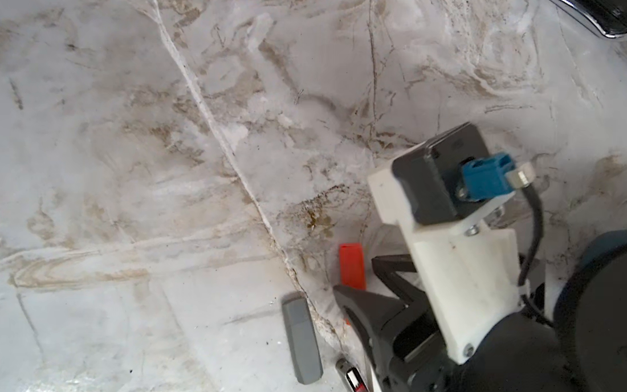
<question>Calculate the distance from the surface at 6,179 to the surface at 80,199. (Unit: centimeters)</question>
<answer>approx. 4.1 cm</answer>
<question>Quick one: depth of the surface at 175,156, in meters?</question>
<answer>approx. 0.245 m</answer>
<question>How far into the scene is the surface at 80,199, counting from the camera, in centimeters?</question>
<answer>approx. 22.3 cm</answer>
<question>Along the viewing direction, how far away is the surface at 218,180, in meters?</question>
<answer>approx. 0.255 m</answer>
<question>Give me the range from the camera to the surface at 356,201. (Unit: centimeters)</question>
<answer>approx. 29.2 cm</answer>
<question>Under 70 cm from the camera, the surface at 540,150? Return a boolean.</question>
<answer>true</answer>
